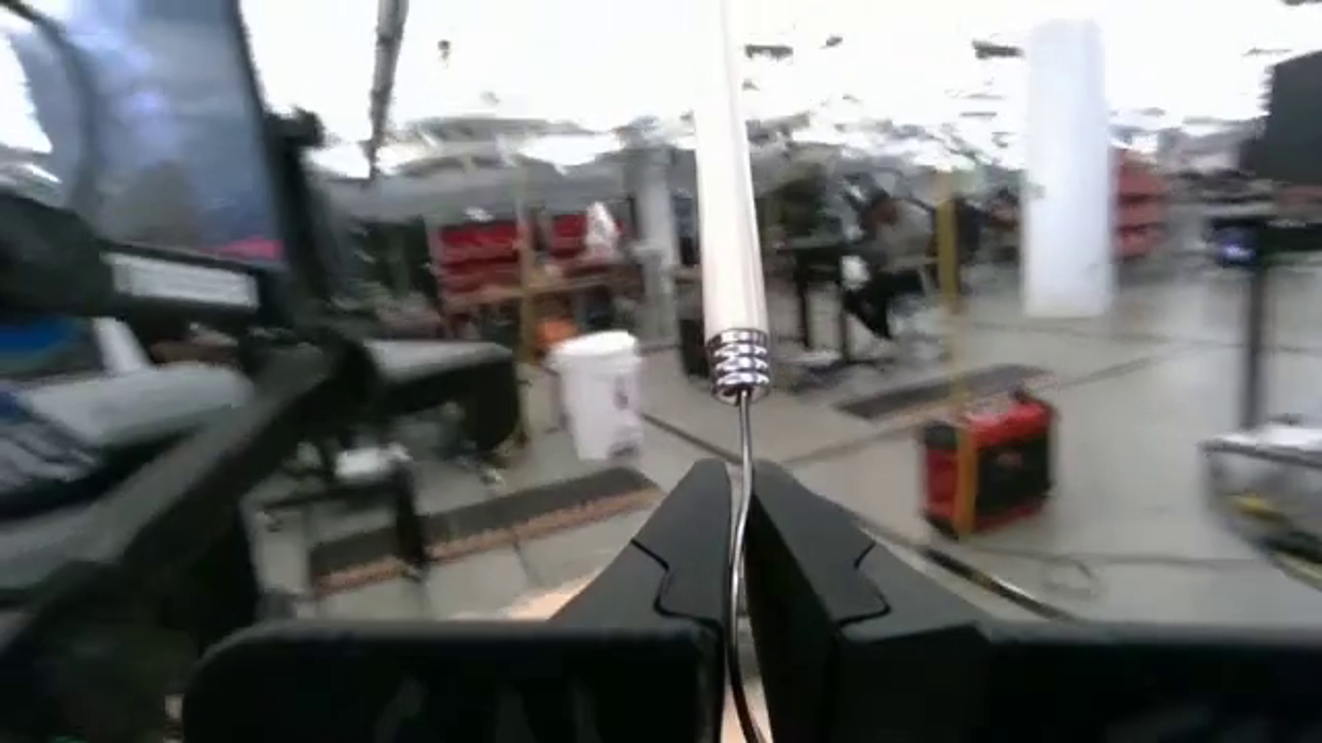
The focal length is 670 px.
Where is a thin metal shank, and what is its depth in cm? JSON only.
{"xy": [736, 347], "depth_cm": 10.9}
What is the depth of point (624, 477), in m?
3.06
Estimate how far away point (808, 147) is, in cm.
483.2
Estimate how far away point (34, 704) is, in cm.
26.6
